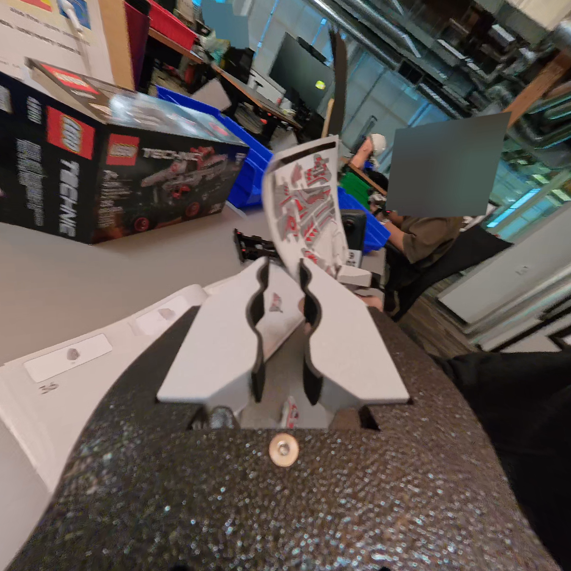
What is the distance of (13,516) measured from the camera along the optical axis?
0.137 m

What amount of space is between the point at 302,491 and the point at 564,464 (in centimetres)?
35.3

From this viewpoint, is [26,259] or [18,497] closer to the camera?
[18,497]

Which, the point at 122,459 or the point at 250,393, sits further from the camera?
the point at 250,393

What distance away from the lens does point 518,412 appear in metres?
0.296

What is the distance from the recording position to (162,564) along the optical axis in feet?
0.121

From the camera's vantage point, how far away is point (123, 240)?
0.312 m

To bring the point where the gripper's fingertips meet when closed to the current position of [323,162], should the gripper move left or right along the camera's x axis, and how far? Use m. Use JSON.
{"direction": "right", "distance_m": 0.028}

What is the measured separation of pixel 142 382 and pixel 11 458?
0.174 metres

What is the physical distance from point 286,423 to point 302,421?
3.5 cm

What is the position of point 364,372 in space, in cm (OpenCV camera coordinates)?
(2.3, 2.6, 7.1)

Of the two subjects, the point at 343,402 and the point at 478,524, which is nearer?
the point at 478,524

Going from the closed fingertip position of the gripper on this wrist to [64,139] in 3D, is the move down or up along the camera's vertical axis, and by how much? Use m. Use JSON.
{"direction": "up", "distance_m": 0.112}

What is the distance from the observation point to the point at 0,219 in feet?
0.791

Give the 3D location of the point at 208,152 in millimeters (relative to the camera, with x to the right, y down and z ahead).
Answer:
(-108, -189, 339)

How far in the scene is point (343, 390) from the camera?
0.216 ft

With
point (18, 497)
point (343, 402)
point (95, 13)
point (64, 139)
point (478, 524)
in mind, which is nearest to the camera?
point (478, 524)

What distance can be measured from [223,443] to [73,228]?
0.320 meters

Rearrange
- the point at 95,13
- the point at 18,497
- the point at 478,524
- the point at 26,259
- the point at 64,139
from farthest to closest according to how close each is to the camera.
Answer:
the point at 95,13
the point at 26,259
the point at 64,139
the point at 18,497
the point at 478,524

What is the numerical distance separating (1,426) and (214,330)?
19.1 cm

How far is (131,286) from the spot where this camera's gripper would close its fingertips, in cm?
21.4

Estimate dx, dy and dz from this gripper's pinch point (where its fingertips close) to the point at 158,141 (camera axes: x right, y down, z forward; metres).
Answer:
(-0.138, -0.142, 0.108)

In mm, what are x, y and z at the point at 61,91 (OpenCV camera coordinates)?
(-195, -168, 208)

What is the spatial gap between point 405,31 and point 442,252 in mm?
5878

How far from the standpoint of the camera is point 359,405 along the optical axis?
6.3cm

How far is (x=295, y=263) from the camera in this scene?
0.488 feet

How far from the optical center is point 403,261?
3.894ft
